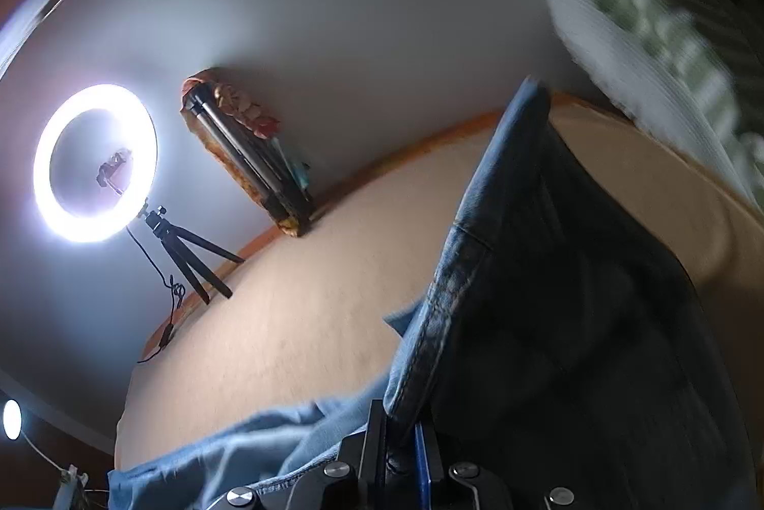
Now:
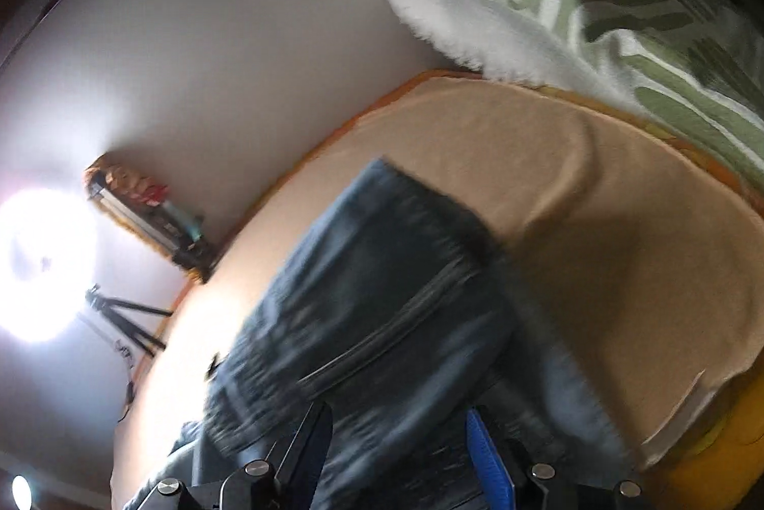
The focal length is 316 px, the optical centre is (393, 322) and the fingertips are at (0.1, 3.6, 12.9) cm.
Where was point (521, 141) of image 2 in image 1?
[679, 203]
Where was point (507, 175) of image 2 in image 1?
[674, 229]
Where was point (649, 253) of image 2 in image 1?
out of view
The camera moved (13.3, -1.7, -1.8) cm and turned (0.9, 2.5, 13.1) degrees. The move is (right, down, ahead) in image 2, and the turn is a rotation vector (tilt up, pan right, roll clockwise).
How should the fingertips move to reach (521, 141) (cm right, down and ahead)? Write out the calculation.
Same point in image 1: (679, 203)
Lens distortion: too large to triangulate
Depth by eye ≈ 23.8 cm
Right of the camera ≈ 11.8 cm
Down from the camera ≈ -16.6 cm
From the fingertips = (right, down, depth) − fingertips = (11.8, -16.6, 23.8) − (0.1, 3.6, 12.9) = (11.7, -20.2, 10.9) cm
Would closing now pinch that exact spot? no
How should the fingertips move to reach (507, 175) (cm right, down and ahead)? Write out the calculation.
Same point in image 1: (674, 229)
Lens distortion: too large to triangulate
Depth by eye ≈ 23.1 cm
Right of the camera ≈ 9.5 cm
Down from the camera ≈ -12.3 cm
From the fingertips = (right, down, depth) − fingertips = (9.5, -12.3, 23.1) − (0.1, 3.6, 12.9) = (9.4, -15.9, 10.2) cm
Would closing now pinch that exact spot? no
